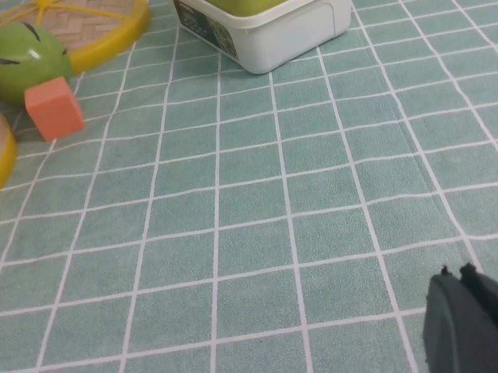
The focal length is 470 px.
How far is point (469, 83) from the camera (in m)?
0.370
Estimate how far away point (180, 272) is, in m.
0.287
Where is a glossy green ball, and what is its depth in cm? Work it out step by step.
Location: (23, 58)
Opposite edges: (2, 26), (34, 85)
Size in the image = sqrt((34 - 2)^2 + (85 - 26)^2) = 67 px
True size: about 5.8 cm
Depth = focal length * true size / size in the image = 470 * 5.8 / 67 = 40.7 cm
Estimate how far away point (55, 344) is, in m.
0.266
